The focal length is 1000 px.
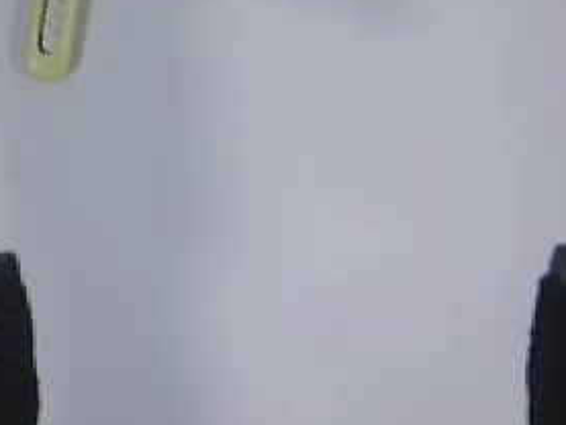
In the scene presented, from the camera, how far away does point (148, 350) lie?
34.8cm

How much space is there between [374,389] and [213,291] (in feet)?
0.209

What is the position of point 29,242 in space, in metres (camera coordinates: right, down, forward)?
(-0.085, 0.010, 0.342)

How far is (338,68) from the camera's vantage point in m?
0.330

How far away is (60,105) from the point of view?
333 mm

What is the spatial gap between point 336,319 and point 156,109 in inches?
3.66

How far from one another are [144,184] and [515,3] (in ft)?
0.452

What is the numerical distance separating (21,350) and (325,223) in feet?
0.747

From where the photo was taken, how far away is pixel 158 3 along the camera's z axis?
32.6cm

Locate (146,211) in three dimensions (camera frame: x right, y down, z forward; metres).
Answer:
(-0.046, 0.000, 0.339)

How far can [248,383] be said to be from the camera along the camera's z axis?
0.350 metres

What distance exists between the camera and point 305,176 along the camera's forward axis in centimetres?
33.7

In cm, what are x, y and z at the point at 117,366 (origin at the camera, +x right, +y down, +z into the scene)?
(-5.6, 5.1, 34.9)

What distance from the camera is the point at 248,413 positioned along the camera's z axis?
1.155 ft

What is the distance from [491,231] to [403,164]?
3.7cm

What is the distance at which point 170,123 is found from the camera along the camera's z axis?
334 mm

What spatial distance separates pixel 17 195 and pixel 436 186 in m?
0.140

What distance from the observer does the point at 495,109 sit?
1.088 feet
